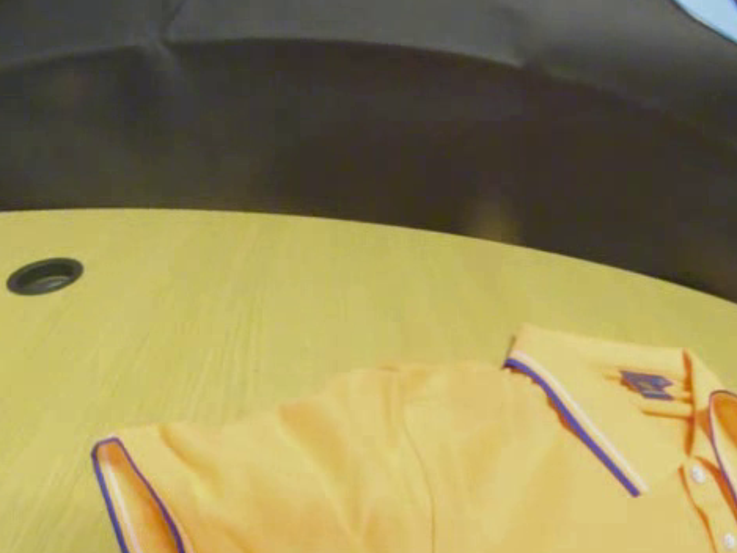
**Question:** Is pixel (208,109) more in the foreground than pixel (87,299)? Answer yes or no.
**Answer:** No

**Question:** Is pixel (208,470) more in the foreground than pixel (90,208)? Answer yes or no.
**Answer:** Yes

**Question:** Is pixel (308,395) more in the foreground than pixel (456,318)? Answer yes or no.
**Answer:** Yes

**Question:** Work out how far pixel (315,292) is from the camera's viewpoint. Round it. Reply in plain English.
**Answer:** From where the picture was taken, pixel (315,292) is about 35 cm away.

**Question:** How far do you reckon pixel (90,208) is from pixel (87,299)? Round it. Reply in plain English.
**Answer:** Between pixel (90,208) and pixel (87,299), the distance is 24 cm.

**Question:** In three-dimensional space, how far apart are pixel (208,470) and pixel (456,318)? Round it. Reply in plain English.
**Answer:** Going straight from pixel (208,470) to pixel (456,318) covers 22 cm.

